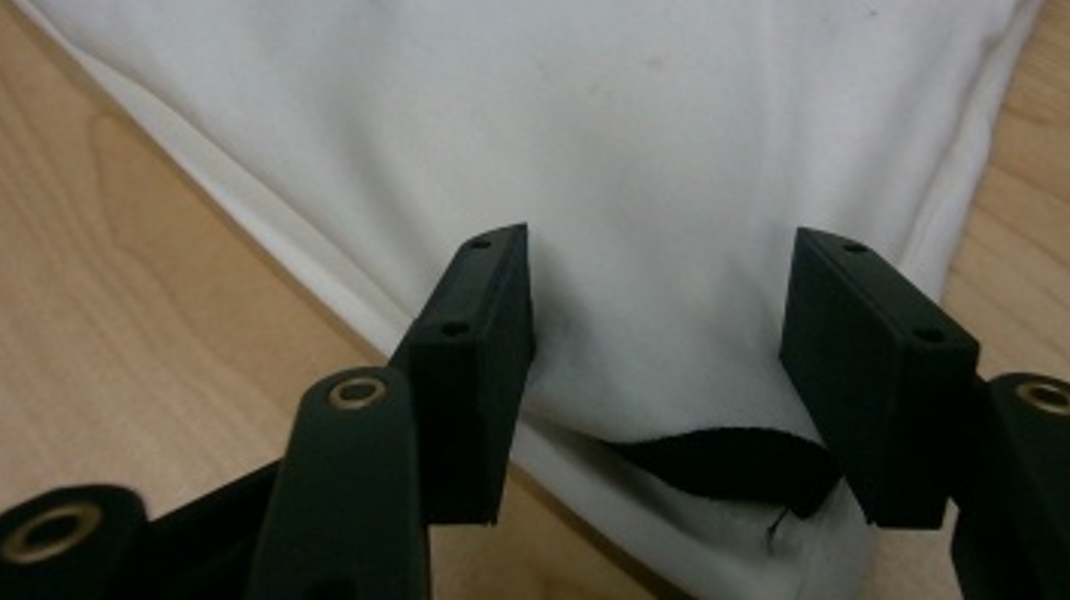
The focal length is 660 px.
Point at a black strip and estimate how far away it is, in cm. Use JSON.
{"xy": [735, 465], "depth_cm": 8.6}
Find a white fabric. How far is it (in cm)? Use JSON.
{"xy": [674, 65], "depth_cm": 13.2}
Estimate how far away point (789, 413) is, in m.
0.094
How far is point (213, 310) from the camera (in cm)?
11.5
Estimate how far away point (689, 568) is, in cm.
8.4
